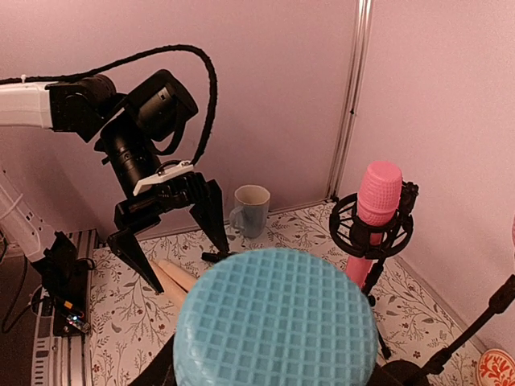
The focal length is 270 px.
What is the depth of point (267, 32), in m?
0.557
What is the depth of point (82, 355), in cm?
35.8
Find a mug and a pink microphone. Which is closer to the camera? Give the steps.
Mug: at (247, 217), depth ≈ 62.5 cm
Pink microphone: at (381, 182), depth ≈ 23.6 cm
Depths: 23.6 < 62.5
Answer: pink microphone
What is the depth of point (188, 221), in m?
0.726
